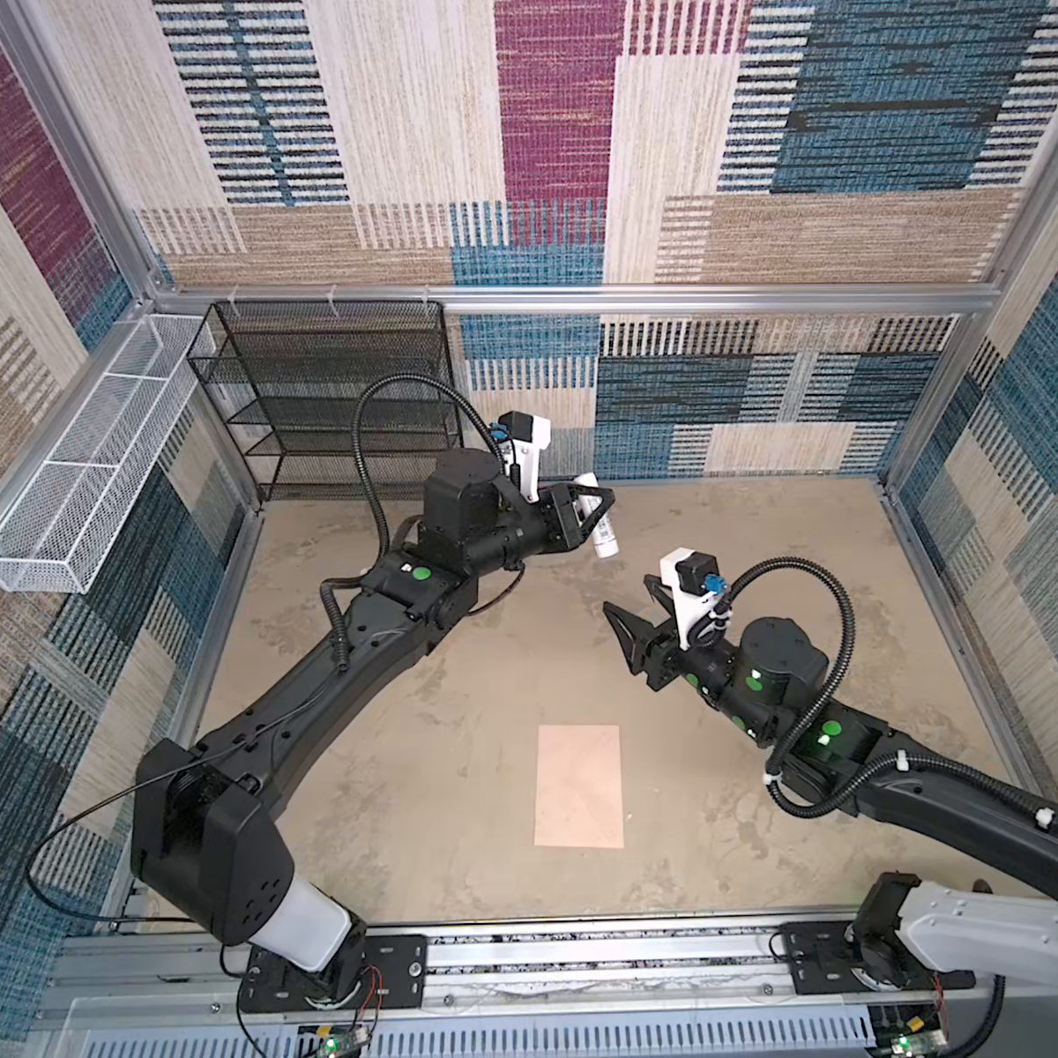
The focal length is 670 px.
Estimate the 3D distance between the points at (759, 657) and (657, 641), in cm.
12.8
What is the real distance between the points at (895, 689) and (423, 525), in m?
0.752
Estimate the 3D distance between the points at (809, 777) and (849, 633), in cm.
12.5
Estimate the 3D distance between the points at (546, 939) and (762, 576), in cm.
51.2
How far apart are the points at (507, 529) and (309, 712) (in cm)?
25.1
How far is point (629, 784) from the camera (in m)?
0.876
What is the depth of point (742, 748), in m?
0.907
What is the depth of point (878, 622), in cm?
103.6
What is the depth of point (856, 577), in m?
1.094
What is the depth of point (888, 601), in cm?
106.2
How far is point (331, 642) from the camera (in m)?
0.514
